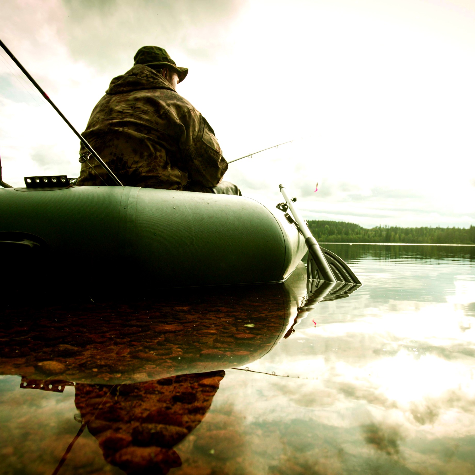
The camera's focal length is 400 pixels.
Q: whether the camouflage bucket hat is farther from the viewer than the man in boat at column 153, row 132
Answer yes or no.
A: Yes
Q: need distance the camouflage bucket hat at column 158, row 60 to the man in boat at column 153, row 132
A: Approximately 0.57 meters
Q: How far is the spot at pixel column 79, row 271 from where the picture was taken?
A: Approximately 1.49 meters
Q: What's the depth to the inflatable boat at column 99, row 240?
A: Approximately 1.49 meters
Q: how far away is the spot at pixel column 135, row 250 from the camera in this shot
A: Approximately 1.52 meters
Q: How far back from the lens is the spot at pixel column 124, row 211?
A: Approximately 1.53 meters
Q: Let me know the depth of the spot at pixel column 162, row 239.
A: Approximately 1.57 meters
